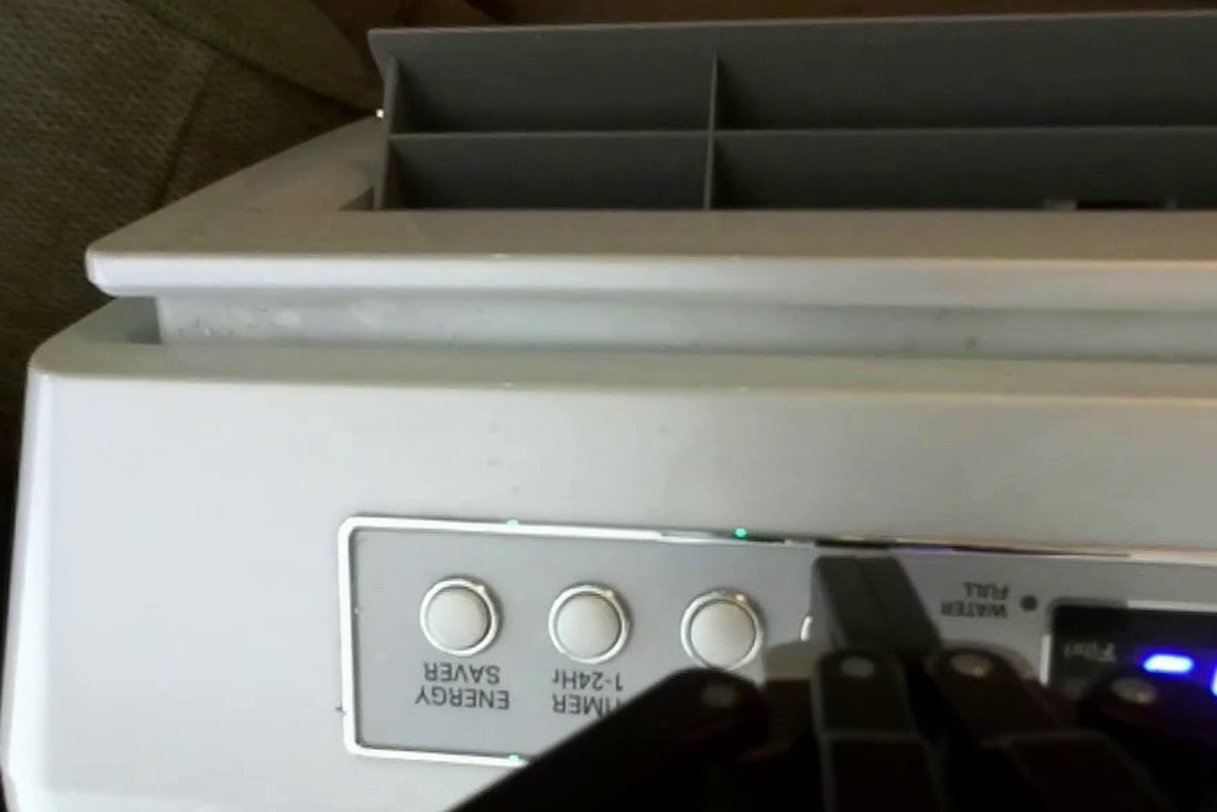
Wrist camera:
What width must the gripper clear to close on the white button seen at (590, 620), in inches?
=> About 0.6 inches across.
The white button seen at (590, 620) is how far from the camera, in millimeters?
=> Approximately 191 millimeters.
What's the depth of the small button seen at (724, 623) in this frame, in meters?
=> Depth: 0.187 meters.
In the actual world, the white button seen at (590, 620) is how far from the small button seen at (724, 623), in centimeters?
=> About 2.6 centimeters, straight-line.
